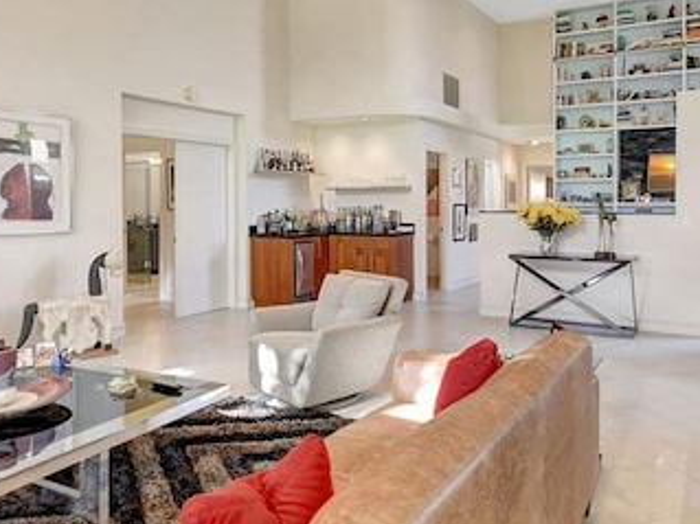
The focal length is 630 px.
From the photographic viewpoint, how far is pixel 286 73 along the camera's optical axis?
8.39m

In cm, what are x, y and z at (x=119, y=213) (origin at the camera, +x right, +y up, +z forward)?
(-222, 49, 628)

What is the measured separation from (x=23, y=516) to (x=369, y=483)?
2072mm

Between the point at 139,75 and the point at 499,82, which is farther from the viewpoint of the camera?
the point at 499,82

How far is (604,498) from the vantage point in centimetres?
274

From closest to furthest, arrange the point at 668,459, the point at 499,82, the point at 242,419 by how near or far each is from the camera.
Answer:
the point at 668,459 → the point at 242,419 → the point at 499,82

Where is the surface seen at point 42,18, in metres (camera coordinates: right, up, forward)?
(-2.61, 2.10, 5.44)

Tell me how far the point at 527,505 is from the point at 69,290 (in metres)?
5.22

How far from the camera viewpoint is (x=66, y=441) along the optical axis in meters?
2.48

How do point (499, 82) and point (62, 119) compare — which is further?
point (499, 82)

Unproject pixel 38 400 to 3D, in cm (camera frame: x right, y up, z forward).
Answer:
(-129, -57, 277)

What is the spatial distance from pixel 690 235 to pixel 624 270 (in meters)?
0.69

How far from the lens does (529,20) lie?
1057 cm

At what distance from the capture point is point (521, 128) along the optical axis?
10798 millimetres

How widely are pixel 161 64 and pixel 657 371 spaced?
5472mm

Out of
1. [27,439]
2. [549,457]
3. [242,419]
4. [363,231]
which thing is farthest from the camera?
[363,231]

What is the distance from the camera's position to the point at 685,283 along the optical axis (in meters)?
5.86

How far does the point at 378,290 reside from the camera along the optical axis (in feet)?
13.6

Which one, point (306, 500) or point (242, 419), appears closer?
point (306, 500)

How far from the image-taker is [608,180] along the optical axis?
9.45m

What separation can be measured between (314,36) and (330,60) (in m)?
0.40

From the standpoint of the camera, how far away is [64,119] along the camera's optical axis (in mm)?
5673

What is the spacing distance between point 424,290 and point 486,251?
1890mm
